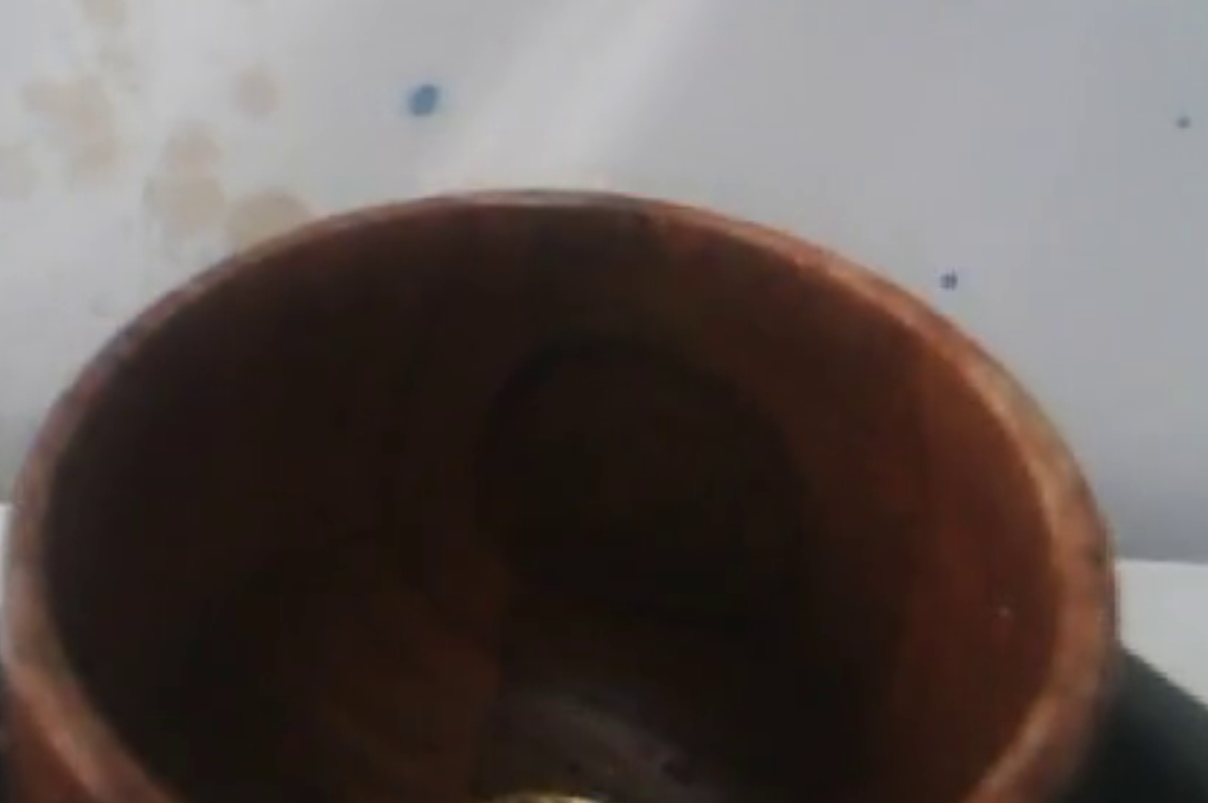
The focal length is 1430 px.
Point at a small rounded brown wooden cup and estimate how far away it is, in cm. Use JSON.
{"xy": [467, 498], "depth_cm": 12.2}
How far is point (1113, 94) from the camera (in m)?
0.462
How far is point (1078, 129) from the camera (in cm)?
46.8
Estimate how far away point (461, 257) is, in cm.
11.2
